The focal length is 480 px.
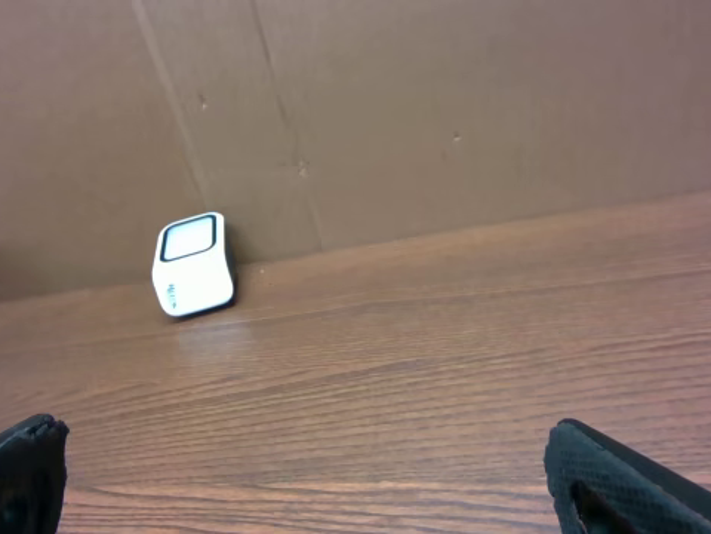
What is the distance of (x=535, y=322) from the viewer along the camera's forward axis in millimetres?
417

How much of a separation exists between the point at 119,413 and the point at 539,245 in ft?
1.506

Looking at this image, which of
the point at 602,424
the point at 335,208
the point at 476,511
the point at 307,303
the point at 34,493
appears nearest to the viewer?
the point at 34,493

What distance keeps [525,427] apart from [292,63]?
17.72 inches

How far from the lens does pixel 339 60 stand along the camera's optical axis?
54.4 cm

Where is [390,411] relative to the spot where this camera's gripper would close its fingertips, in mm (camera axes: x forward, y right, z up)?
(264, 33, -72)

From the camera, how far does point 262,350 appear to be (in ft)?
1.538

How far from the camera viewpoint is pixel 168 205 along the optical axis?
66.0 cm

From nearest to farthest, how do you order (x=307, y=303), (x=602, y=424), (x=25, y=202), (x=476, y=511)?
(x=476, y=511) → (x=602, y=424) → (x=307, y=303) → (x=25, y=202)

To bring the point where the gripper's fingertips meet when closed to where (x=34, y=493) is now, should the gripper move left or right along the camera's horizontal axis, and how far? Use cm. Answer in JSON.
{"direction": "left", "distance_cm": 4.7}

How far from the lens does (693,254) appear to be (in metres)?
0.458

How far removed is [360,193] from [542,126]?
0.222 m

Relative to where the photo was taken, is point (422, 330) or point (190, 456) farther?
point (422, 330)

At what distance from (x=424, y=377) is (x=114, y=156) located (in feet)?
1.705

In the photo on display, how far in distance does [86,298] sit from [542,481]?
66.7 centimetres

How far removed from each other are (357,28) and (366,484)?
457 millimetres

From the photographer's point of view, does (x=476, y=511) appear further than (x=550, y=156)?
No

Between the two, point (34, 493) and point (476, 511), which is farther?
point (476, 511)

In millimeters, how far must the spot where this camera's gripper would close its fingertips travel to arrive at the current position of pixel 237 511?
255

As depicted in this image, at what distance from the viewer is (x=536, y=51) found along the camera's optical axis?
520 millimetres

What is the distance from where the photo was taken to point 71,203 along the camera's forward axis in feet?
2.250

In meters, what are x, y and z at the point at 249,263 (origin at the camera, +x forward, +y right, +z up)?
(0.683, -0.153, 0.005)

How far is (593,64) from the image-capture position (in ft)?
1.708

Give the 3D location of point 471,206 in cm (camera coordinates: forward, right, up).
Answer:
(60.9, 14.3, 7.4)

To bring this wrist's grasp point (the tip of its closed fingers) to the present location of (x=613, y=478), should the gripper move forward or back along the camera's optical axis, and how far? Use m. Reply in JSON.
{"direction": "back", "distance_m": 0.017}

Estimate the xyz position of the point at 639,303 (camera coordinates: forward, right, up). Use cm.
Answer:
(41.1, 23.1, -3.0)

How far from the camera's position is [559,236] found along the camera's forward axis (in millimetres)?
544
